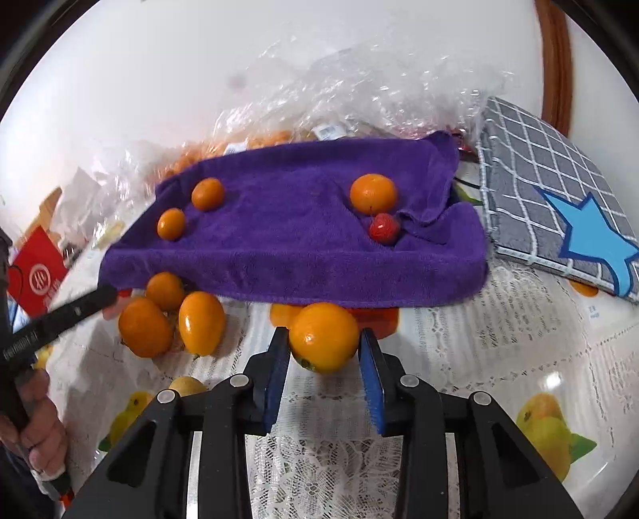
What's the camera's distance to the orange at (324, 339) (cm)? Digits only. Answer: 10.4
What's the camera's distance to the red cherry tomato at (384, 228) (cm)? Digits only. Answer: 16.7
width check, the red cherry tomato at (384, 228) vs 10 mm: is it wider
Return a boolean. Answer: true
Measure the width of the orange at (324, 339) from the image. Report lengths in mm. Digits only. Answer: 32
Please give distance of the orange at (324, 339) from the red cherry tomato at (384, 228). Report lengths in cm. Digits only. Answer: 9.7
